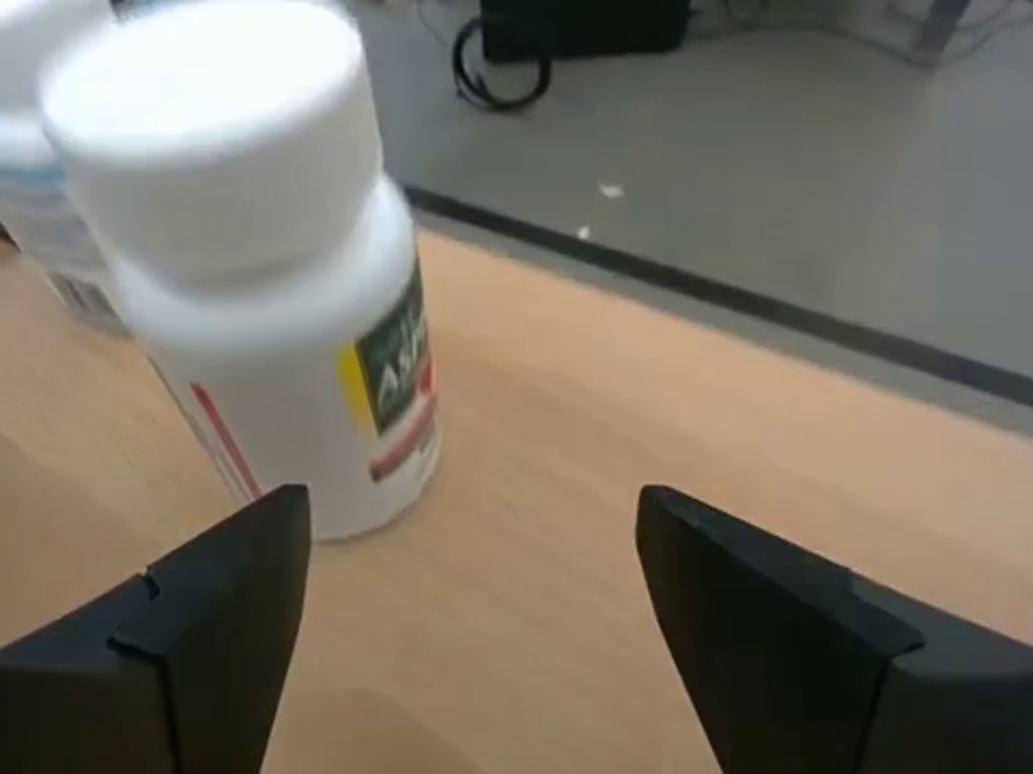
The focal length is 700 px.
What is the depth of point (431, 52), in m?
2.315
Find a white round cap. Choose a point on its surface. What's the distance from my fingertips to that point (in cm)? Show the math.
Where the fingertips would meet: pixel (484, 512), depth ≈ 10.9 cm
White round cap: pixel (209, 99), depth ≈ 9.0 cm
Forward = object depth - fingertip depth = 9.0 - 10.9 = -1.9 cm
Right of the fingertips ≈ -3.7 cm
Down from the fingertips ≈ -5.6 cm
Straight-line distance = √(forward² + right² + down²) = √((-1.9)² + (-3.7)² + (-5.6)²) = 7.0 cm
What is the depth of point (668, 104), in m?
1.987
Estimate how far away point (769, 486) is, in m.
0.147
